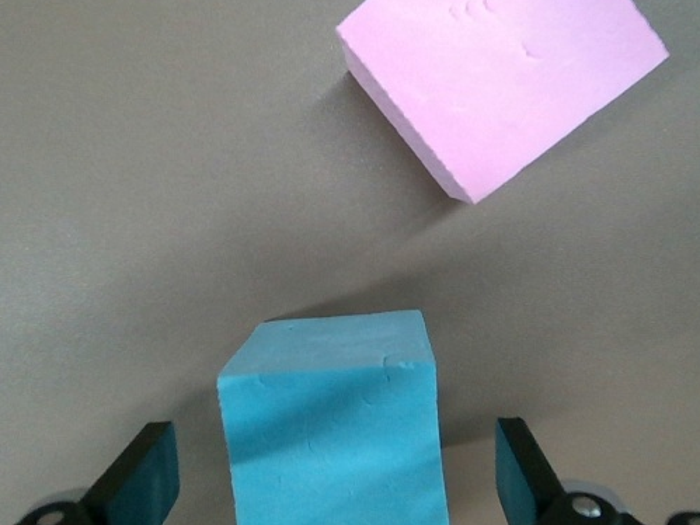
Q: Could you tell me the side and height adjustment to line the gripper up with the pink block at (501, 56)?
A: 43 mm to the right; 106 mm up
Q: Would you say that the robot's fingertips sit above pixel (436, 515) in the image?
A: Yes
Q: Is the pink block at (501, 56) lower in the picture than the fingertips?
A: No
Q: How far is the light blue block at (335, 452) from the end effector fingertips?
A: About 14 mm
